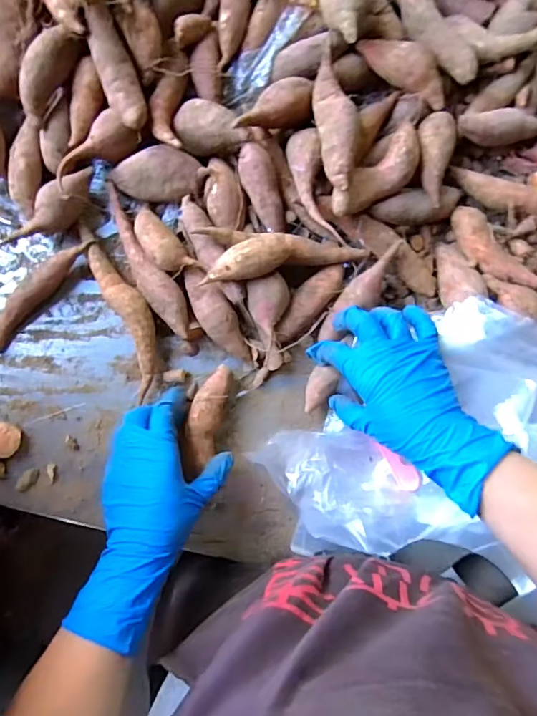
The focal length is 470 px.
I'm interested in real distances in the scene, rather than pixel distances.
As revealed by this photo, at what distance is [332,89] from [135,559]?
1.396ft

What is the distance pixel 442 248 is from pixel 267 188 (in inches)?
7.08

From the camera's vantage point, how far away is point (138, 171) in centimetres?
42.2

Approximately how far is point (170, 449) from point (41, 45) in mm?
353

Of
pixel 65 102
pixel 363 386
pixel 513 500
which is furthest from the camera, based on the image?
pixel 65 102

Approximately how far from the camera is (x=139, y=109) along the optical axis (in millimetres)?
401

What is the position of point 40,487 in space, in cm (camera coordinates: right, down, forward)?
(-21.1, 12.0, 43.6)

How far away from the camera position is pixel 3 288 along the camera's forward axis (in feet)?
1.460

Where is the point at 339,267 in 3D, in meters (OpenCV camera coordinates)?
(0.067, -0.085, 0.444)

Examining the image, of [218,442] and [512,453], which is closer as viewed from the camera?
[512,453]

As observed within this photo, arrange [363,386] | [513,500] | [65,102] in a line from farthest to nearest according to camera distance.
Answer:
1. [65,102]
2. [363,386]
3. [513,500]

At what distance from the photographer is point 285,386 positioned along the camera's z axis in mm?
456

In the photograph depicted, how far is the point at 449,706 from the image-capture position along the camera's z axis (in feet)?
0.583

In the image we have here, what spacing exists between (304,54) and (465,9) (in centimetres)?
17.5

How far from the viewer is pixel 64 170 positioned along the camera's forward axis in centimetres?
42.3

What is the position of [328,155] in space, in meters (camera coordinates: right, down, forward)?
(0.051, -0.173, 0.402)

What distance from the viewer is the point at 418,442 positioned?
0.359 metres

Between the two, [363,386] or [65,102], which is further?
[65,102]

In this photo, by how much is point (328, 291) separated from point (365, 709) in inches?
12.73

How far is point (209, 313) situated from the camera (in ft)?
1.391

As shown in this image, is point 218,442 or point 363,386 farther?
point 218,442

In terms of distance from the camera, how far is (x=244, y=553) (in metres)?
0.447

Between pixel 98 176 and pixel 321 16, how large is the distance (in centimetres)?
25.2
